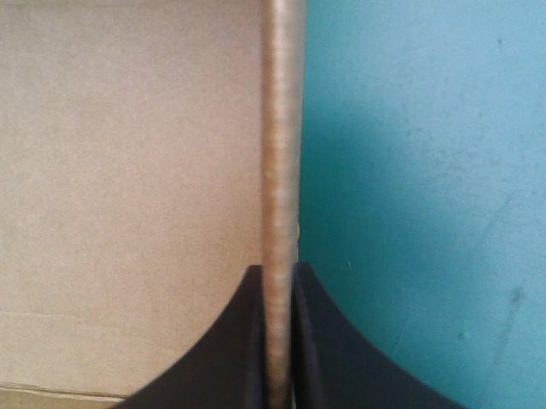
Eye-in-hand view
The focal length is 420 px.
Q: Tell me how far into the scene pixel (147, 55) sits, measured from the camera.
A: 16.7 cm
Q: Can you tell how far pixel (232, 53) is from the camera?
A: 16.2 cm
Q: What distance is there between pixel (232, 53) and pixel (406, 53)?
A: 14.2 cm
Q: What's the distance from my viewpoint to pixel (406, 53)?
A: 26.0 cm
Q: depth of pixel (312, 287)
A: 10.2 cm
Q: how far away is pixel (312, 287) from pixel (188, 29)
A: 11.3 cm
